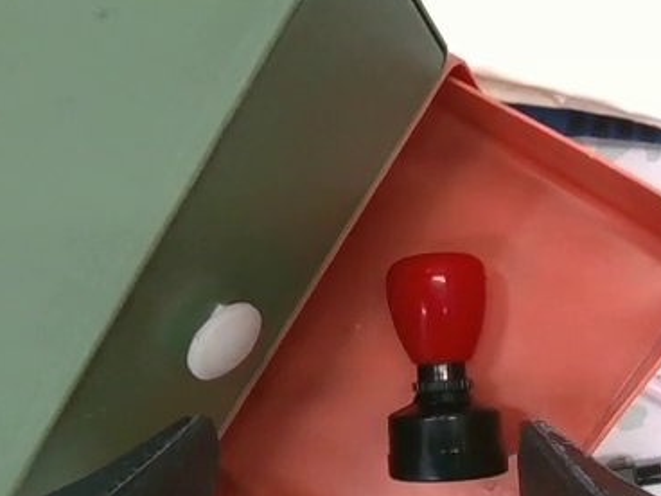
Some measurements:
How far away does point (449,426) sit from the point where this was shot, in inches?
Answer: 8.6 in, roughly.
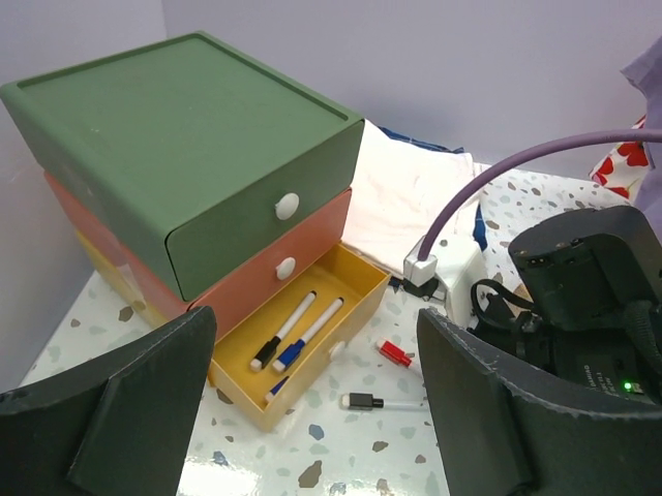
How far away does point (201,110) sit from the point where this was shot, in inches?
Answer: 11.9 in, roughly.
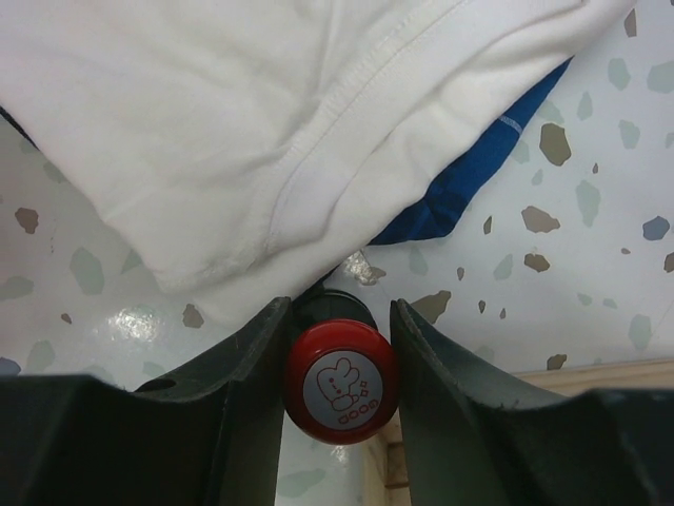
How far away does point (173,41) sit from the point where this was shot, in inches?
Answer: 5.7 in, roughly.
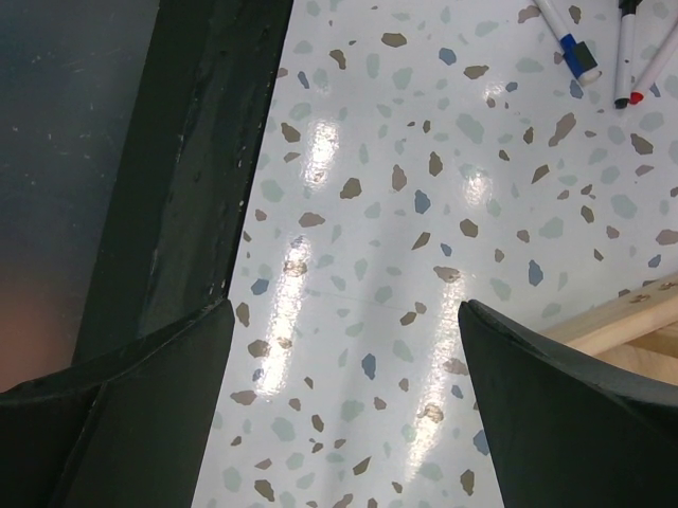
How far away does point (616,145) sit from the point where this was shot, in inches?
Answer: 12.6 in, roughly.
